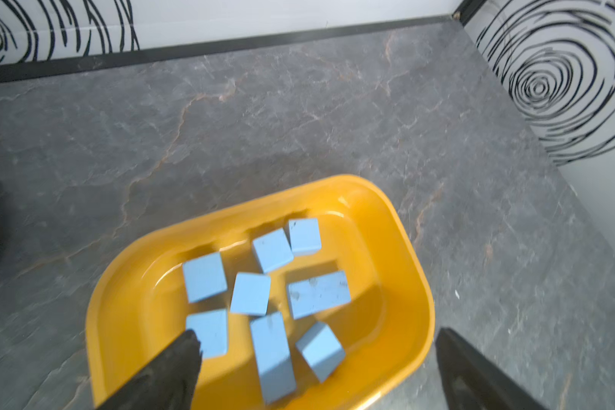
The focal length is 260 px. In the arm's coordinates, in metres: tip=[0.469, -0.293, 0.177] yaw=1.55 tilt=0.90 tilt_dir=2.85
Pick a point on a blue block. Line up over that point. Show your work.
Blue block: pixel (277, 381)
Spot straight below the gripper: (266, 314)
Offset right in the image ≈ 0.015 m
Offset up in the image ≈ -0.050 m
Image right, in the arm's axes = (cos(yaw), sin(yaw)) = (cos(1.55), sin(1.55)) = (0.021, 1.000)
Image up, in the arm's axes = (-sin(yaw), cos(yaw)) = (-1.000, 0.021)
Move = offset right · image right + offset up · image up = 0.015 · (0.021, 1.000) + (-0.050) · (-1.000, 0.021) = (0.050, 0.014) m
Target = tip + move = (0.469, -0.293) + (0.050, 0.014) = (0.519, -0.279) m
Distance to move = √(0.050² + 0.014²) = 0.052 m
Lined up to begin with (within 0.02 m)? 0.052 ≥ 0.02, so no
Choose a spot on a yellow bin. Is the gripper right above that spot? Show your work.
Yellow bin: pixel (140, 307)
Spot straight below the gripper: (266, 314)
Offset right in the image ≈ -0.100 m
Offset up in the image ≈ 0.006 m
Image right, in the arm's axes = (cos(yaw), sin(yaw)) = (cos(1.55), sin(1.55)) = (0.021, 1.000)
Image up, in the arm's axes = (-sin(yaw), cos(yaw)) = (-1.000, 0.021)
Move = offset right · image right + offset up · image up = -0.100 · (0.021, 1.000) + 0.006 · (-1.000, 0.021) = (-0.008, -0.100) m
Target = tip + move = (0.469, -0.293) + (-0.008, -0.100) = (0.461, -0.393) m
Distance to move = √((-0.008)² + (-0.100)²) = 0.100 m
Lined up (within 0.02 m)? 0.100 ≥ 0.02, so no
